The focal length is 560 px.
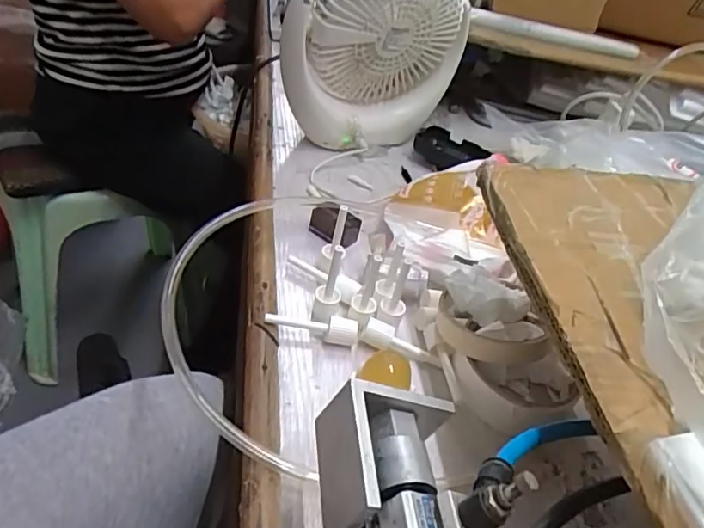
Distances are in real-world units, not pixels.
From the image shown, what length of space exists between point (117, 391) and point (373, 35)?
385 mm

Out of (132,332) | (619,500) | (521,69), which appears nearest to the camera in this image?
(619,500)

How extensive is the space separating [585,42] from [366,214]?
15.64 inches

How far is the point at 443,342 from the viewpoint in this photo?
1.313ft

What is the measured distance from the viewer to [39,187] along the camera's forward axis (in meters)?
0.888

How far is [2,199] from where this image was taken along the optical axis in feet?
3.040

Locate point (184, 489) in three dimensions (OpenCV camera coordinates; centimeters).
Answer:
(-11.2, 15.0, 38.9)

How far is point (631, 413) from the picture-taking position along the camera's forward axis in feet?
0.742

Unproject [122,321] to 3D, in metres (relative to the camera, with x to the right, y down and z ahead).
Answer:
(-0.591, 0.145, 1.477)

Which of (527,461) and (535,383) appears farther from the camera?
(535,383)

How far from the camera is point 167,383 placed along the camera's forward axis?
0.419 m

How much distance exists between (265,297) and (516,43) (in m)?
0.443

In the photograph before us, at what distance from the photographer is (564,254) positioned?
30.6 centimetres

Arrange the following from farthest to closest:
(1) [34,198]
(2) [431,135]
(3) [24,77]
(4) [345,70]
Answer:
(3) [24,77]
(1) [34,198]
(2) [431,135]
(4) [345,70]

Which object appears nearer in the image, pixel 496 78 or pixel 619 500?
pixel 619 500

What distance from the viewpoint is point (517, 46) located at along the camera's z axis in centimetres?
64.1

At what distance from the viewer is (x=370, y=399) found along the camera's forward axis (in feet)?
0.890

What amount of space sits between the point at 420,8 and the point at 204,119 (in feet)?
1.690

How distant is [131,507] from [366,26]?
43.7 centimetres

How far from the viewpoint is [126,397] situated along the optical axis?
0.404 metres

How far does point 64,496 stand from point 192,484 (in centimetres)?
7.7

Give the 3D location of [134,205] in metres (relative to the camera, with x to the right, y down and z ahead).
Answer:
(-0.366, -0.100, 0.954)

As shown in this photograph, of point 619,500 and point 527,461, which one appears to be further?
point 527,461
